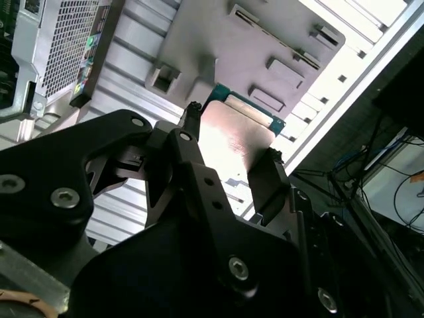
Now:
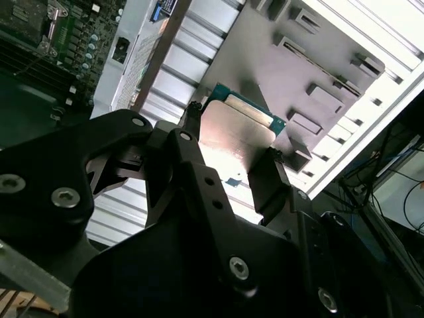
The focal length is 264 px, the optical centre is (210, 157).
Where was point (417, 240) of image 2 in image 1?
[408, 236]
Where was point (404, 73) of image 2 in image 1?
[367, 47]
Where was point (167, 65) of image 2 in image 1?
[120, 38]
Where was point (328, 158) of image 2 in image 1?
[295, 139]
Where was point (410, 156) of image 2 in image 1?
[399, 149]
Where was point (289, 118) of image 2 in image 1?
[249, 94]
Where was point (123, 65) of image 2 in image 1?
[38, 16]
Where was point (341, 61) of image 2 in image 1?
[299, 33]
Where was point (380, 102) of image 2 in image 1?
[345, 78]
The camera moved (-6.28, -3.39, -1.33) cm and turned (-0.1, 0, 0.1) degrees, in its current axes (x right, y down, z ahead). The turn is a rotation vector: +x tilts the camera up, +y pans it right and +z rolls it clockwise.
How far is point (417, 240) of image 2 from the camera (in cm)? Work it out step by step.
In image 1: (408, 236)
Lens distortion: small
With the camera's turn undone = (408, 236) rotated by (0.1, 0, -0.1) degrees = (408, 235)
Shift in x = 408 - 417 = -9 px, too small to triangulate
Estimated depth ≈ 165.3 cm
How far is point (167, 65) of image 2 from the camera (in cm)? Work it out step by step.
In image 1: (120, 38)
Lens distortion: small
With the camera's turn undone = (120, 38) rotated by (0.1, 0, -0.1) degrees = (120, 38)
Shift in x = 120 - 167 = -47 px
Pixels from centre = 120 - 210 = -90 px
Depth = (focal length · move right - pixels from centre · move ahead) / shift = (264 · (-6.28) - (-90) · (-1.33)) / (-47) = (-1657.92 - 119.7) / (-47) = -1777.62 / (-47) = 37.8 cm
